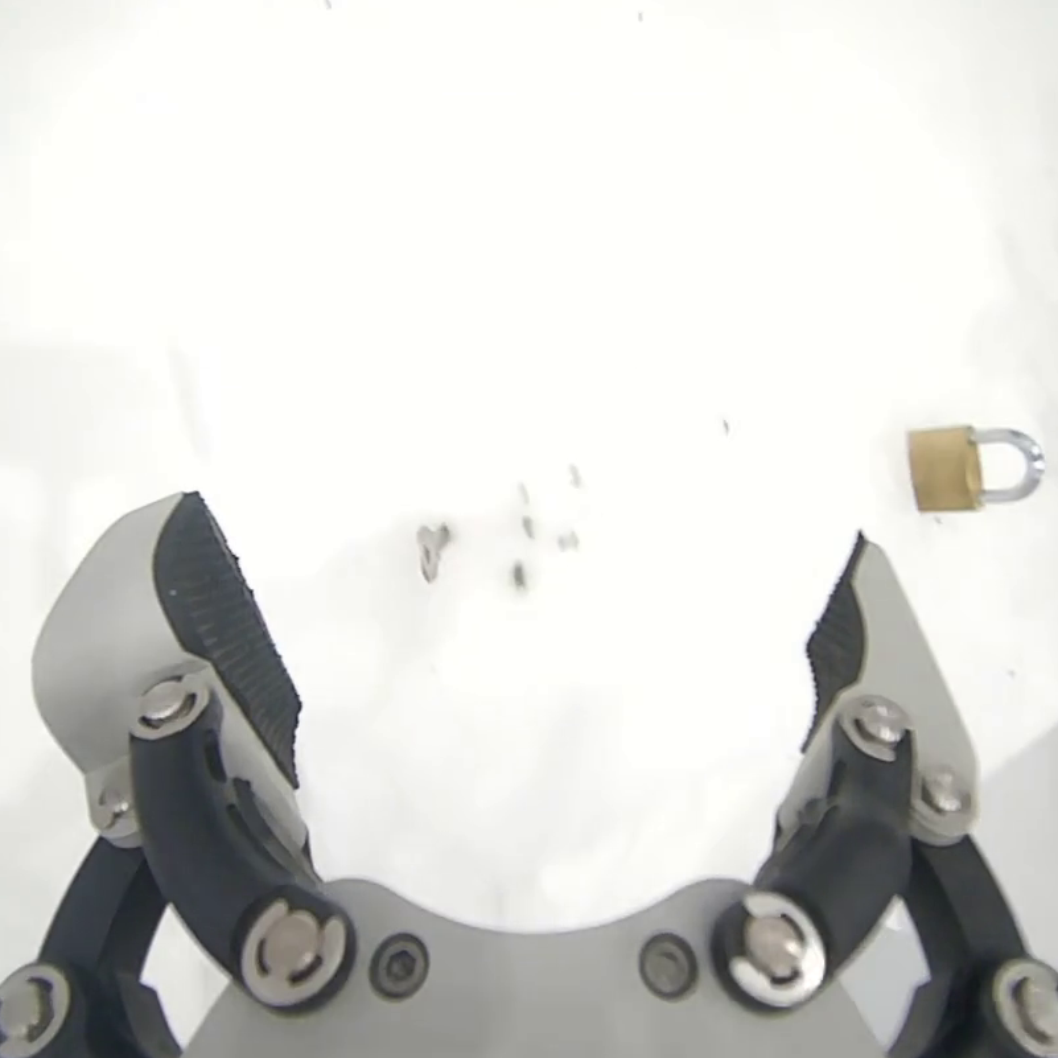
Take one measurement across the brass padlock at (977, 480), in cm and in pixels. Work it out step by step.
Real size ≈ 4.2 cm
Edge pixels: (976, 430), (979, 509)
Size in the image = √((979 − 976)² + (509 − 430)²) = 79 px
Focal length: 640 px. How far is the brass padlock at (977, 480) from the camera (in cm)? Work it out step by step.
Distance from the camera = focal length × real size / size in the image = 640 × 4.2 / 79 = 34.0 cm
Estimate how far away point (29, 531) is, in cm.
17.9
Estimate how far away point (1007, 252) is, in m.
0.38
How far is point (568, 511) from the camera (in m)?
0.25
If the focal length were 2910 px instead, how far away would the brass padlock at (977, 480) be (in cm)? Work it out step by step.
Distance from the camera = focal length × real size / size in the image = 2910 × 4.2 / 79 = 154.7 cm
